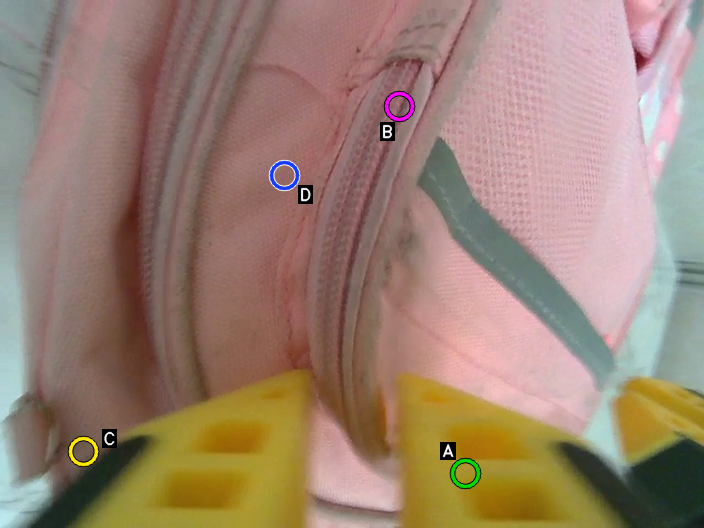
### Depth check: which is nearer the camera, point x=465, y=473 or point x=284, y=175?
In this photo, of point x=465, y=473 and point x=284, y=175, the one closer to the camera is point x=465, y=473.

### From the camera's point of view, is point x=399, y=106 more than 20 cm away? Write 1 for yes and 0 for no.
0

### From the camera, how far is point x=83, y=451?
Relative to the camera, point x=83, y=451 sits at a depth of 10.1 cm.

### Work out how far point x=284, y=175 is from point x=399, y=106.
The distance of point x=284, y=175 from point x=399, y=106 is about 3.0 cm.

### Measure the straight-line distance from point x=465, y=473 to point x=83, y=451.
The Euclidean distance from point x=465, y=473 to point x=83, y=451 measures 9.2 cm.

